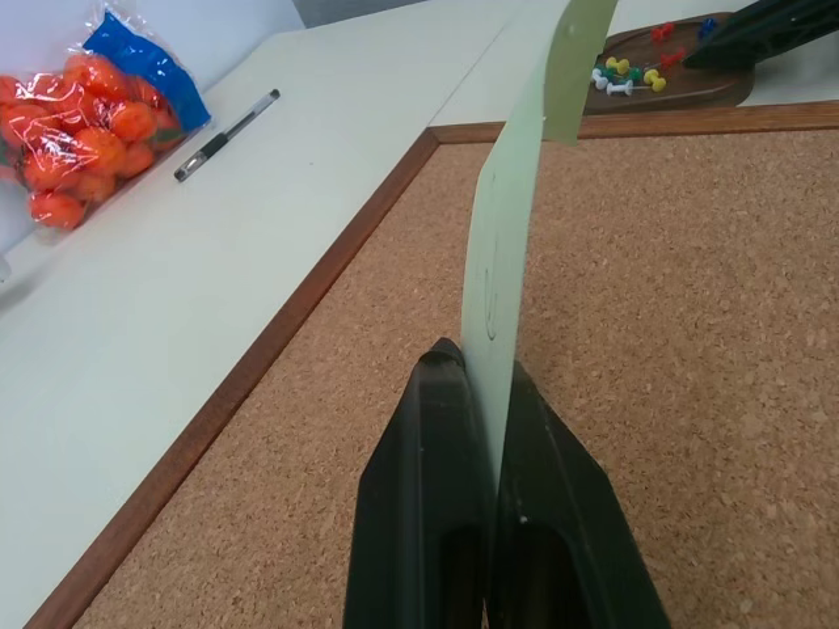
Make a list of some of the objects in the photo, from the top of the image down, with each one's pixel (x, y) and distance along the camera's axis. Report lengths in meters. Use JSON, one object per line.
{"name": "brown wooden tray", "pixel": [686, 88], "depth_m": 0.269}
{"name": "bag of orange fruit", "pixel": [72, 135], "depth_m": 0.482}
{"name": "black pen", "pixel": [202, 155], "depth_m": 0.483}
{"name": "cork board", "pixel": [681, 302], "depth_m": 0.177}

